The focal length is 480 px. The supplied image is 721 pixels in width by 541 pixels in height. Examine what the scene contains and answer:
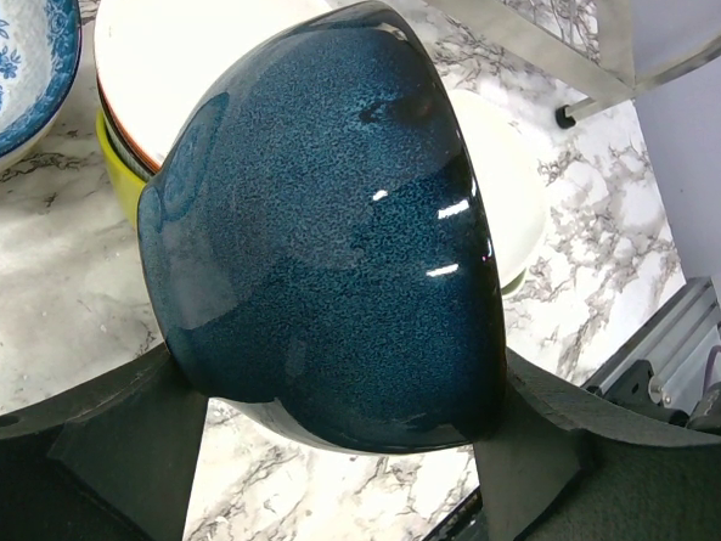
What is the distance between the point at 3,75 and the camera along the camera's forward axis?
190mm

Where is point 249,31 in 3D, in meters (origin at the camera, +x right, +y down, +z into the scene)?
(-0.052, -0.113, 0.225)

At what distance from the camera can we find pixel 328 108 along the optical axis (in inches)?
3.41

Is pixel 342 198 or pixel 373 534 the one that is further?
pixel 373 534

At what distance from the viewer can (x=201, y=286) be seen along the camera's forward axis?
0.321ft

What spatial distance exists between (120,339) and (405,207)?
20.9cm

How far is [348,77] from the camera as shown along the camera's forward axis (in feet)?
0.286

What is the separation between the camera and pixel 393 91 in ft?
0.277

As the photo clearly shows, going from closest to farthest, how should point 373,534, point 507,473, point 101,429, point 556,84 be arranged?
point 101,429
point 507,473
point 373,534
point 556,84

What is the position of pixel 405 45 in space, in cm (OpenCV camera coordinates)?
(0.8, -4.2, 8.9)

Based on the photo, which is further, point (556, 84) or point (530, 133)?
point (556, 84)

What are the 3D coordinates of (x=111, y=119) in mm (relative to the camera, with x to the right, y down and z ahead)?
(-94, -57, 178)

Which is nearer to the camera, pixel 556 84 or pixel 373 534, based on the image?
pixel 373 534

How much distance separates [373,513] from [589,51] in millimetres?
528

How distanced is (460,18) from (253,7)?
6.85 inches

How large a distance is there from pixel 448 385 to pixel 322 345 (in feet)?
0.081

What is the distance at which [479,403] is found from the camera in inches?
3.72

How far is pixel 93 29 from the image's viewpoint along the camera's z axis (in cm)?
24.8

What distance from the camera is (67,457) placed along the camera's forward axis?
0.071m

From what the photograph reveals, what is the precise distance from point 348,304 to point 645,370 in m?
0.538

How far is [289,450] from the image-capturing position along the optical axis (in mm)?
284

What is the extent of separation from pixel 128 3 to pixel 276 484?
0.250 metres

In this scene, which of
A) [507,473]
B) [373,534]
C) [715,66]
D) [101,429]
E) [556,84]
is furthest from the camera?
[715,66]
